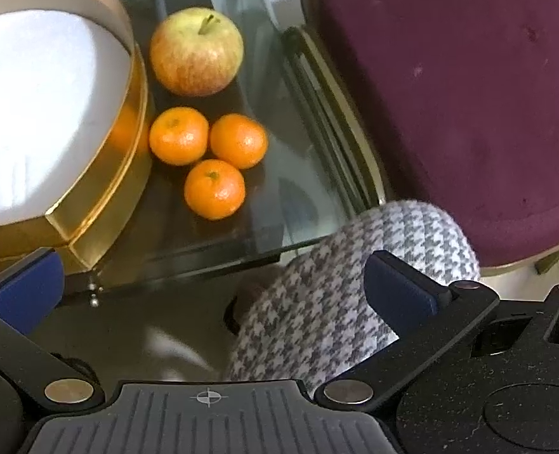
- Of the two, the spot at 341,68 and the spot at 186,316, which is closest to the camera?
= spot at 341,68
- What distance is the spot at 157,359 from the camera at in cm? Roughly is fine.
= 73
- What distance is the spot at 31,29 from the camera at in cm? Roughly is fine.
= 42
- The spot at 157,359 from the spot at 127,339, distance in cm? Roughly is fine.
= 6
- Quick one: depth of the spot at 238,373 in cm? Roughly is fine.
= 32
- From the camera's point of view, how much farther is the spot at 127,339 than the spot at 212,85 in cm? Roughly is fine.
= 36
- I'd like to know the distance between the spot at 31,29 and the spot at 341,68. [cm] Roughly is fine.
= 34
